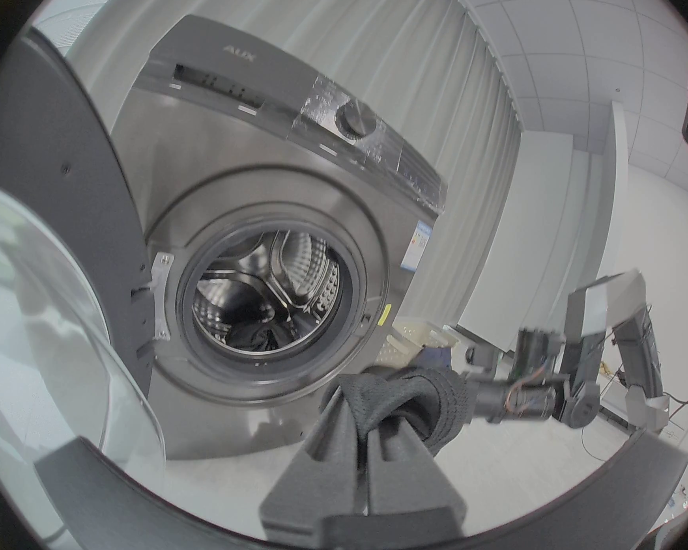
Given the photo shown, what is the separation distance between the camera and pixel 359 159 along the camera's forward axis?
0.290m

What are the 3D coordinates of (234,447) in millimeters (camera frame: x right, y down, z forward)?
(-277, 424, 377)

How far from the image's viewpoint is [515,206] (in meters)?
1.889

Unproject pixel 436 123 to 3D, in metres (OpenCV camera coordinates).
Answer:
(0.556, -0.936, 1.001)

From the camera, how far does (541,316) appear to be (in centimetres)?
163.5

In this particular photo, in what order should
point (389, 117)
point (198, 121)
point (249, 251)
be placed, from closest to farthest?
point (198, 121) → point (249, 251) → point (389, 117)

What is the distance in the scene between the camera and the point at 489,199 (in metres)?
1.699

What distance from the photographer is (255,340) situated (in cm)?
44.5

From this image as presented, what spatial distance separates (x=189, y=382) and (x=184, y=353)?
0.211 feet

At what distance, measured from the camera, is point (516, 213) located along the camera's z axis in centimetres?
188.0

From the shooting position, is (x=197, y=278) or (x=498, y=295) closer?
(x=197, y=278)

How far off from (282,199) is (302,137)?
0.088m

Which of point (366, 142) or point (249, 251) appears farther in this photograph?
point (249, 251)

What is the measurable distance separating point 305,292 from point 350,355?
317 millimetres

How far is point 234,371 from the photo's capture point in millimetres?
325

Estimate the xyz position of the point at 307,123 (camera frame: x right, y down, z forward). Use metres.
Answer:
(-0.051, -0.199, 0.231)

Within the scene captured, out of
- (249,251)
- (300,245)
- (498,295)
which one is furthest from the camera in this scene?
(498,295)

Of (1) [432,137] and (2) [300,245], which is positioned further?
(1) [432,137]

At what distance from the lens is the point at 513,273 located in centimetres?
188.7

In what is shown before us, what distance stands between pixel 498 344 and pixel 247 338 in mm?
2559

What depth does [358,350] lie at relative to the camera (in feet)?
1.551

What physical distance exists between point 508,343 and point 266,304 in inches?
99.46

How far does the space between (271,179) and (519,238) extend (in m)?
2.665
